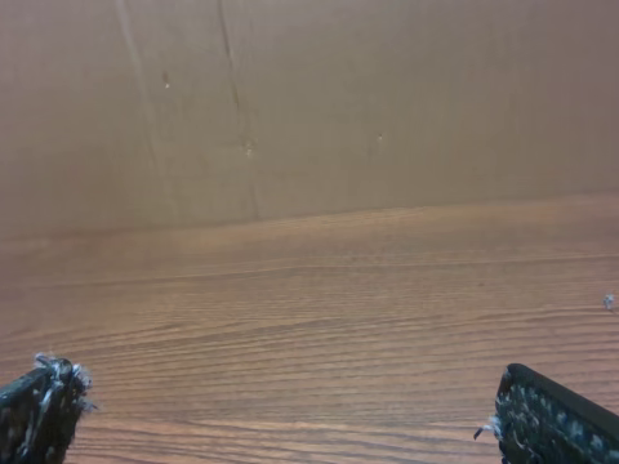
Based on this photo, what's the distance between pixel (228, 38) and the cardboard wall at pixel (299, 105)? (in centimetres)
The distance from pixel (228, 38) to the cardboard wall at pixel (299, 105) is 12.8 centimetres.

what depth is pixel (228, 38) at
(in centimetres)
From the viewpoint of this photo, pixel (228, 38) is 55.1 centimetres away.

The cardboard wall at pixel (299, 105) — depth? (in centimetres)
The cardboard wall at pixel (299, 105) lies at roughly 57.9 centimetres from the camera.

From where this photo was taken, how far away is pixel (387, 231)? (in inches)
Pixel (387, 231) lies at roughly 22.2 inches from the camera.

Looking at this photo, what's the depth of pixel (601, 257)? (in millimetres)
Along the camera's viewing axis, pixel (601, 257) is 443 millimetres out.

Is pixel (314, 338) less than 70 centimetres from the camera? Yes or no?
Yes

